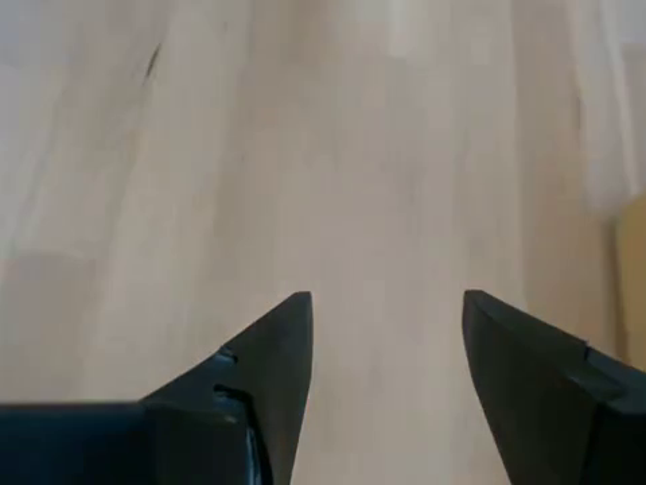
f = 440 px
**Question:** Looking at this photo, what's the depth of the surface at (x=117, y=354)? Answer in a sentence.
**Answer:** It's roughly 0.216 m from the lens.

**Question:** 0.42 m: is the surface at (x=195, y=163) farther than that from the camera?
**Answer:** no

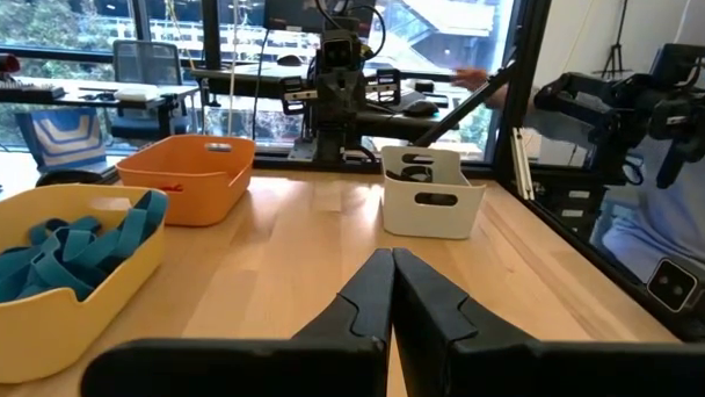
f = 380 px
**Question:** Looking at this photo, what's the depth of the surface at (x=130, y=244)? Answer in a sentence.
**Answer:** It's roughly 0.343 m from the lens.

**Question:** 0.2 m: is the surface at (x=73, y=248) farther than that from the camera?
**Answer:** yes

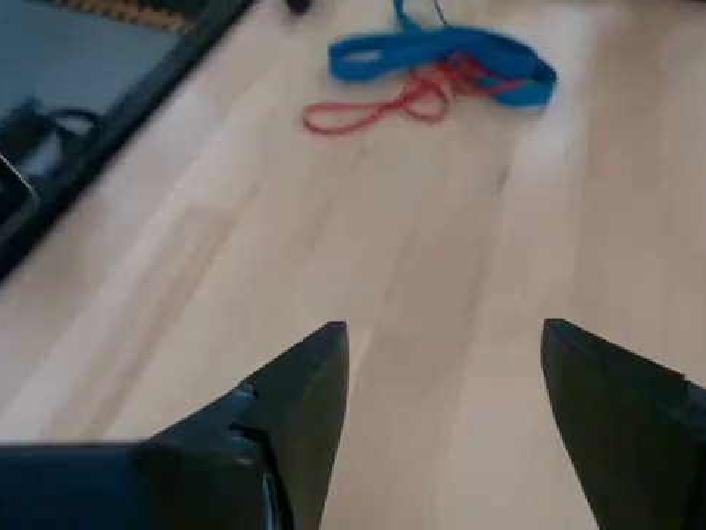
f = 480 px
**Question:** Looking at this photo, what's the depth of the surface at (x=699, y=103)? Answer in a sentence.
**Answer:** It's roughly 0.328 m from the lens.

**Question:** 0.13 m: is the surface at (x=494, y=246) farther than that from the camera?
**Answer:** yes

